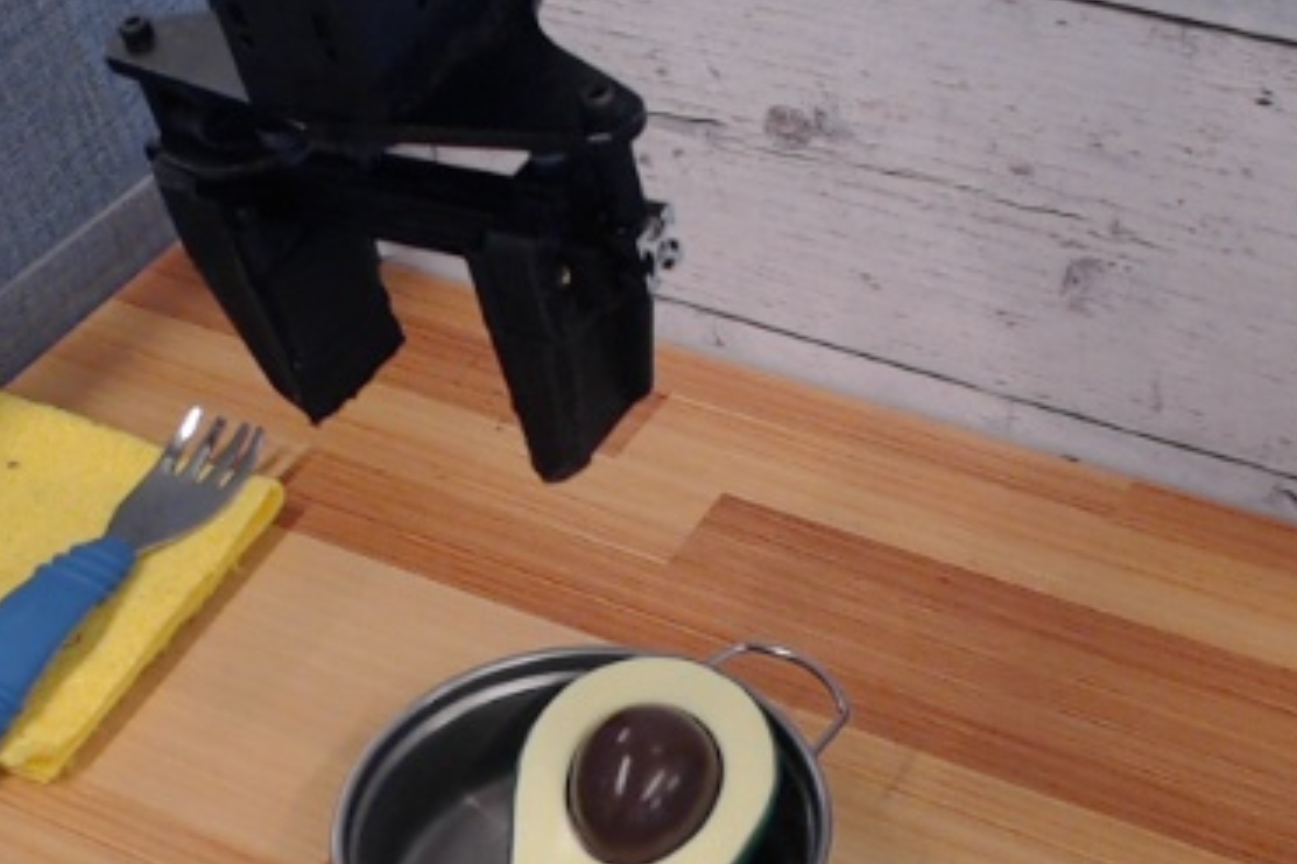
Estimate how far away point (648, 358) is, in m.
0.351
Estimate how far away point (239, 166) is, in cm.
35.0
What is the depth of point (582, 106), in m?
0.305
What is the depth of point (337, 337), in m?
0.377
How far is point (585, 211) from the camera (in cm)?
31.8
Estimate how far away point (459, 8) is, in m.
0.320
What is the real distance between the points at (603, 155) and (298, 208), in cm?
6.8
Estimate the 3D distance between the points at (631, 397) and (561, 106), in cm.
6.3
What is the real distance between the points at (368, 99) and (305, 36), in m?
0.012
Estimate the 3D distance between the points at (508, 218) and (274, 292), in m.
0.062
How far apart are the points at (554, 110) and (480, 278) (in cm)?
2.8
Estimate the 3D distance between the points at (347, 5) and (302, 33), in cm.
1.1
